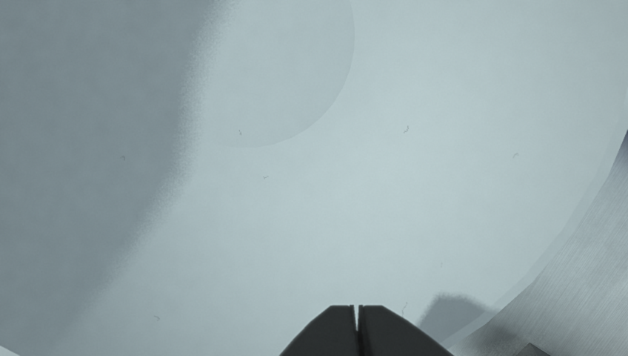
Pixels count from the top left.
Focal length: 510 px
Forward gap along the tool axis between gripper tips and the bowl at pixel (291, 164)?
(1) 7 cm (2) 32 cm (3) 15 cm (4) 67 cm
1
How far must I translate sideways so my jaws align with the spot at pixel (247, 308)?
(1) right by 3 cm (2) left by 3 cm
2
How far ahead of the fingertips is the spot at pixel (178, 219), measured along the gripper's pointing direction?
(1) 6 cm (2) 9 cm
1
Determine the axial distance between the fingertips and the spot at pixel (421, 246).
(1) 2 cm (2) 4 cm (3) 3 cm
2
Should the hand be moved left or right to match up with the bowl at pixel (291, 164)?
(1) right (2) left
2
